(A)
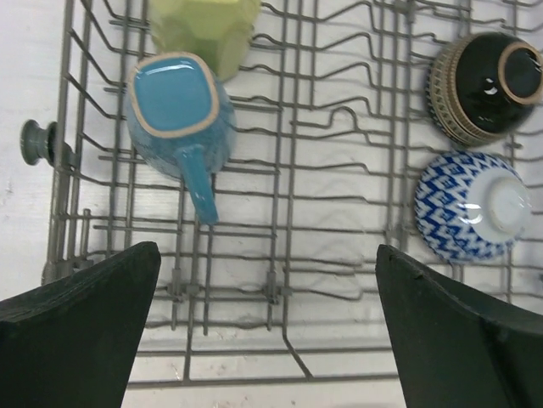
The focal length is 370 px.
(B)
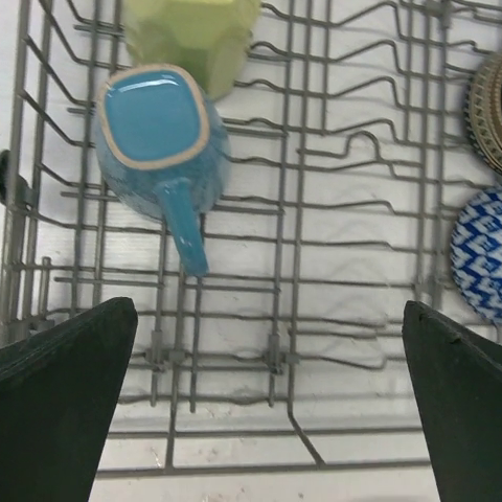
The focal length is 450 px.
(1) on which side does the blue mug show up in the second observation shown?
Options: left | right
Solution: left
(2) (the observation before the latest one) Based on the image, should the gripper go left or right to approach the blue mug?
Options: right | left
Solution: left
